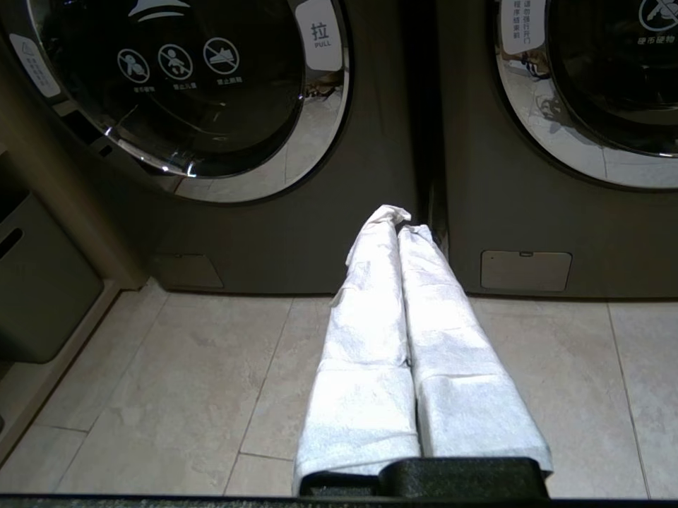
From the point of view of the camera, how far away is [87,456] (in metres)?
0.886

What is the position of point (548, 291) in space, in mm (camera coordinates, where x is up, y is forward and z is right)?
(-73, 897, 415)

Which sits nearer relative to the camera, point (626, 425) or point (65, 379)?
point (626, 425)

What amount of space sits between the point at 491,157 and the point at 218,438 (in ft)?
2.268

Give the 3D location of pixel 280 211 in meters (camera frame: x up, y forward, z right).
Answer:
(0.080, 0.864, -0.108)

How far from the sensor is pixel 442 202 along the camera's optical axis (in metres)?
0.899

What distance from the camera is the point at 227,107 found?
2.411ft

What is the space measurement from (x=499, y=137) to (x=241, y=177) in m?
0.432

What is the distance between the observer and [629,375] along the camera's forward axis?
788 mm

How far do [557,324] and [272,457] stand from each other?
59.2 cm

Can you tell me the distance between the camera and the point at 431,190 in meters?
0.870

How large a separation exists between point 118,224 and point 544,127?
0.823 m

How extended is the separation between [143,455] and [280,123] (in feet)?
2.156

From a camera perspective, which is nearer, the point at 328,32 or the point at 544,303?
the point at 328,32

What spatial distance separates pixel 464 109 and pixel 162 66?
0.455 metres

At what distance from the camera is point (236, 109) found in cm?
73.4

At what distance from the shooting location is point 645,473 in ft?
2.226

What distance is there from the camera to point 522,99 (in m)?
0.633

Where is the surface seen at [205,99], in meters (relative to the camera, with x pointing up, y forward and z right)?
(0.243, 0.733, -0.209)

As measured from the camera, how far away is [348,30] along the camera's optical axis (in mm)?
615
